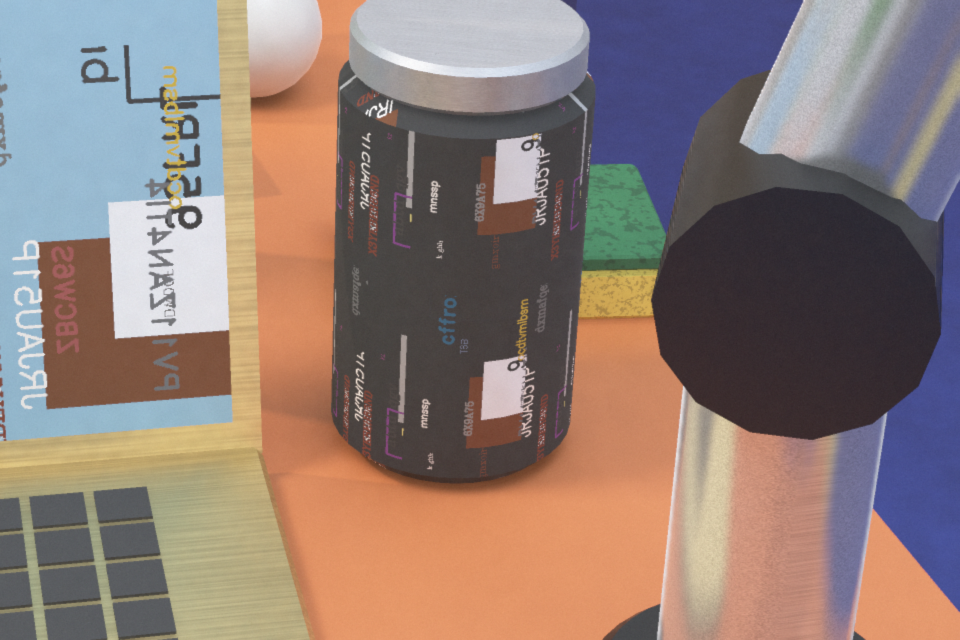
Query: Of the two, the jar near (459, 233) and the spot at pixel (875, 390), which is closest to the camera?
Result: The spot at pixel (875, 390)
Query: How far is the spot at pixel (642, 57) from me, looking through this camera?
Result: 120.4 inches
Query: How far away from the viewer does the spot at pixel (145, 333) sit?
Result: 29.6 inches
